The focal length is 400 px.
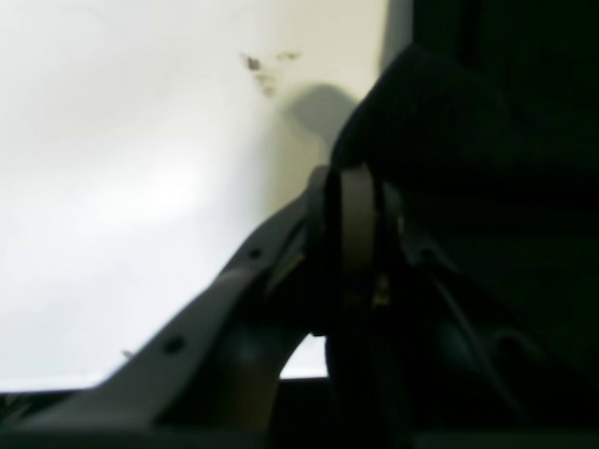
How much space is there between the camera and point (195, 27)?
12.5 centimetres

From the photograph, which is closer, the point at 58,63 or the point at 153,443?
the point at 153,443

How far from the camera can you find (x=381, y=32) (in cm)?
13.1

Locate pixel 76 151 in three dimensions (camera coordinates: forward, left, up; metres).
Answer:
(0.125, 0.065, 0.022)

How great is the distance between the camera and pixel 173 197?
12.9 cm

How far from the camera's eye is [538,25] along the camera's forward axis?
139mm

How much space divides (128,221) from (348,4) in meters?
0.10

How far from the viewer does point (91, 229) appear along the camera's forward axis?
0.422 ft

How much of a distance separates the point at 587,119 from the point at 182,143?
0.15 m

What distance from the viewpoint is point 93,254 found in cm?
13.0

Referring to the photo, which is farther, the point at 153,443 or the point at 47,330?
the point at 47,330

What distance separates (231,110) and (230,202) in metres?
0.03

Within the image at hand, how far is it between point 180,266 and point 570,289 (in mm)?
157

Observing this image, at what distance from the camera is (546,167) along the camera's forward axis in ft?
0.47

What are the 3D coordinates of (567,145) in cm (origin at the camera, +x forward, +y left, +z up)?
(14.4, -10.6, 3.1)

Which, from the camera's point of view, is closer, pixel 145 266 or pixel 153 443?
pixel 153 443

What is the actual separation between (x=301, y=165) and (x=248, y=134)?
0.064 feet

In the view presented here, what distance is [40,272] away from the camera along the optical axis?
12.9 centimetres

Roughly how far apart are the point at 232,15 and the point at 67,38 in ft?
0.16

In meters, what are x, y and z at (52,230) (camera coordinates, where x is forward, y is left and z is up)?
(0.128, 0.073, -0.002)

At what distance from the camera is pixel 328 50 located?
129mm
